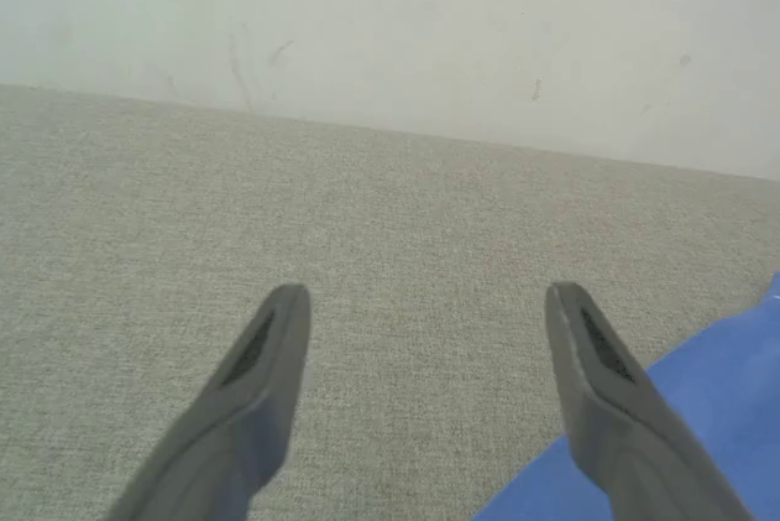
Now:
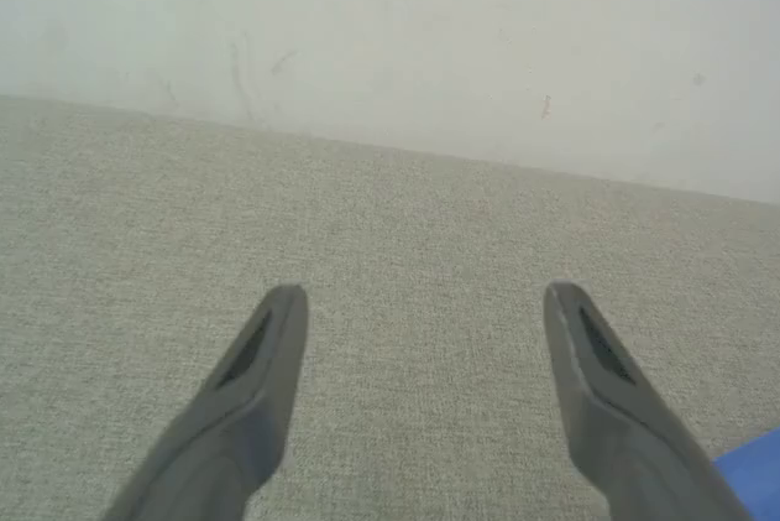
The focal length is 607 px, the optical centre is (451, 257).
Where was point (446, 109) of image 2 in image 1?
[440, 94]
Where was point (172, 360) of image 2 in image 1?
[177, 310]
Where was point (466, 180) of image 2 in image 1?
[457, 155]
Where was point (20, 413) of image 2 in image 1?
[37, 356]
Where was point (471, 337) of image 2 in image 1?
[458, 290]
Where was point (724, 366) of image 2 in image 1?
[701, 316]
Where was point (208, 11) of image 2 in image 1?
[207, 4]
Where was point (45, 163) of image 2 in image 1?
[54, 143]
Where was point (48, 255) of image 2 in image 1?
[60, 221]
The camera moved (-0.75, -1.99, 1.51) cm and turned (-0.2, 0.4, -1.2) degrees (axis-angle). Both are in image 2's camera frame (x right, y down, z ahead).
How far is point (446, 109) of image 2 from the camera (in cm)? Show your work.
Match in image 1: (440, 94)
Lens distortion: small
Corrected for the turn = (440, 94) rotated by (0.2, -0.4, 1.2) degrees = (439, 91)
Disparity in y = 91 - 109 = -18 px
Pixels from centre = 91 - 257 = -166 px
Depth = (focal length * move down - pixels from centre * move ahead) / disparity = (607 * (-1.99) - (-166) * 1.51) / (-18) = (-1207.93 - (-250.66)) / (-18) = -957.27 / (-18) = 53.2 cm
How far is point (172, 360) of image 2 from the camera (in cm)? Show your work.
Match in image 1: (177, 310)
Lens distortion: small
Corrected for the turn = (177, 310) rotated by (0.2, -0.4, 1.2) degrees = (171, 302)
Disparity in y = 302 - 360 = -58 px
Pixels from centre = 302 - 257 = 45 px
Depth = (focal length * move down - pixels from centre * move ahead) / disparity = (607 * (-1.99) - 45 * 1.51) / (-58) = (-1207.93 - 67.95) / (-58) = -1275.88 / (-58) = 22.0 cm
